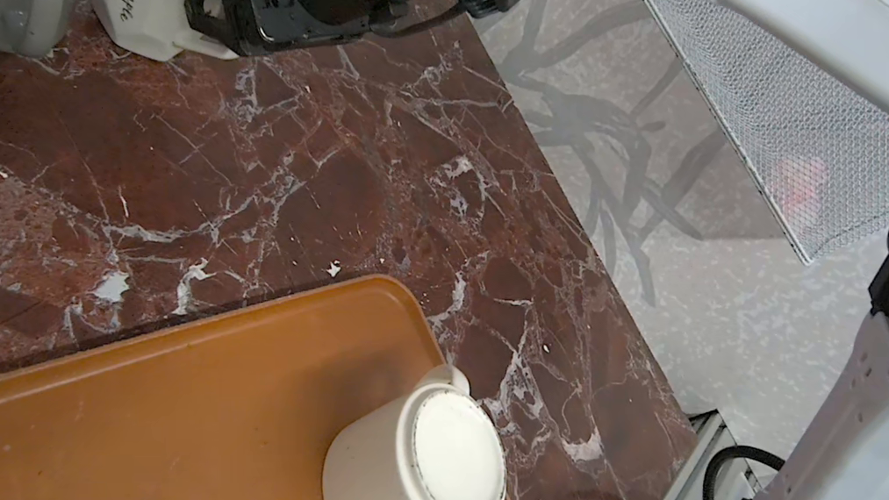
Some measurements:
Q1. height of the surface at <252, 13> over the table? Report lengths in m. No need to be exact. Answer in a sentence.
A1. Its height is 0.15 m.

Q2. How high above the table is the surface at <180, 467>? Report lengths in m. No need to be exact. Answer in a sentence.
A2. Its height is 0.00 m.

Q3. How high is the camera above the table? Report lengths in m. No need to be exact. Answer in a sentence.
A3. The camera is at 0.32 m.

